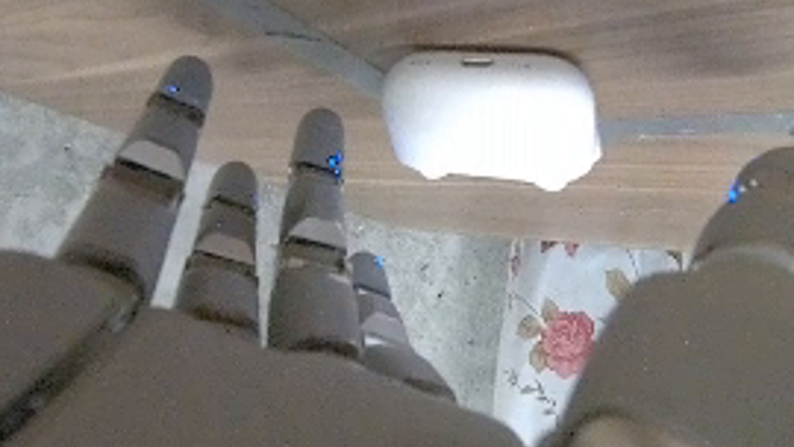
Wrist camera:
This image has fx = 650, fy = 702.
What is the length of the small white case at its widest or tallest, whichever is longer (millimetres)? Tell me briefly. Looks like 57 mm.
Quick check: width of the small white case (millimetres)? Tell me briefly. Roughly 31 mm.
